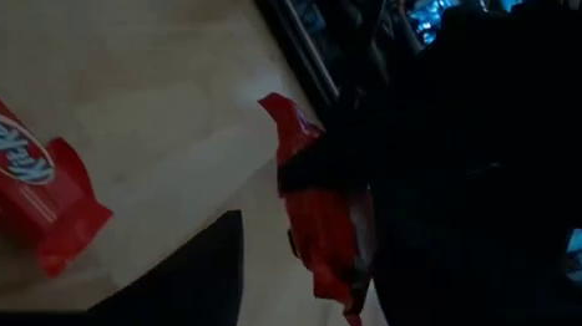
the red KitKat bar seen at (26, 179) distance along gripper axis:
4.3cm.
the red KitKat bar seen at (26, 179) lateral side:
Left.
